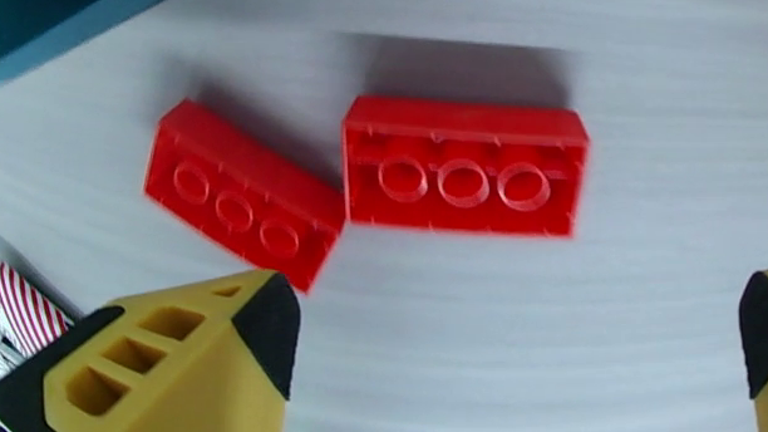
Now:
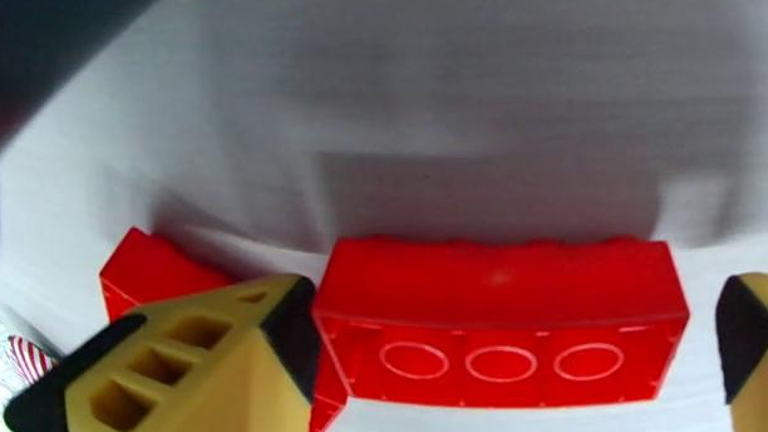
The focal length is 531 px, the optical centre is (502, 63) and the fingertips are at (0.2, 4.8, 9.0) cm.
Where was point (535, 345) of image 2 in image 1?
[487, 162]
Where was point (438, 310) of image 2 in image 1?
[426, 122]
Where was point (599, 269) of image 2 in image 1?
[528, 118]
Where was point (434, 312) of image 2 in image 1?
[423, 122]
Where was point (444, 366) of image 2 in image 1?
[423, 185]
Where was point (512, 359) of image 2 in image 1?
[471, 180]
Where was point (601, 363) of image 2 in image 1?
[532, 191]
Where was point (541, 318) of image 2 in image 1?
[493, 131]
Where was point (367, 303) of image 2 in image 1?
[378, 114]
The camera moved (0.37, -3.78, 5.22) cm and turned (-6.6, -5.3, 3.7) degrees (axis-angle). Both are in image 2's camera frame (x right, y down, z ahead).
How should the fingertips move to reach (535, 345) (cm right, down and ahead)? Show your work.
Same point in image 1: (487, 162)
Lens distortion: too large to triangulate
Depth ≈ 8.0 cm
Right of the camera ≈ 0.6 cm
Down from the camera ≈ 4.8 cm
From the fingertips = (right, down, depth) - fingertips = (0.6, 4.8, 8.0) - (0.2, 4.8, 9.0) = (0.4, 0.0, -1.0) cm
Between the fingers? yes
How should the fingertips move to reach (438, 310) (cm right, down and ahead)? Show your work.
Same point in image 1: (426, 122)
Lens distortion: too large to triangulate
Depth ≈ 7.7 cm
Right of the camera ≈ -1.0 cm
Down from the camera ≈ 4.0 cm
From the fingertips = (right, down, depth) - fingertips = (-1.0, 4.0, 7.7) - (0.2, 4.8, 9.0) = (-1.2, -0.8, -1.3) cm
Between the fingers? maybe
